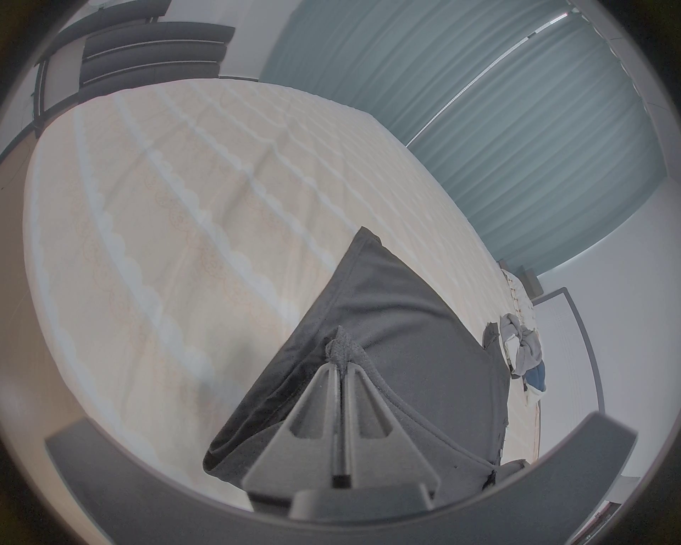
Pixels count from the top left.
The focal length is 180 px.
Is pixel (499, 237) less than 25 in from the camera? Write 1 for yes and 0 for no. 0
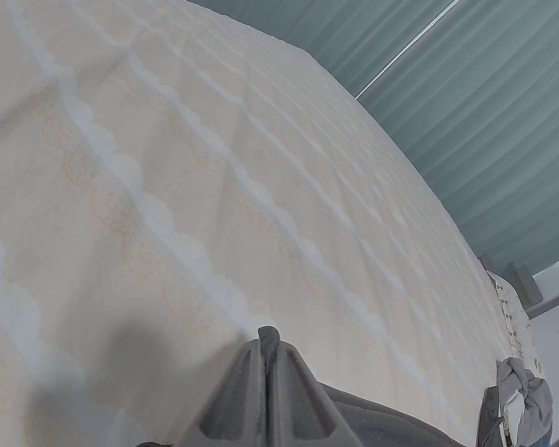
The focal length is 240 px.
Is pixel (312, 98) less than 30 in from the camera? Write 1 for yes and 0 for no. 1
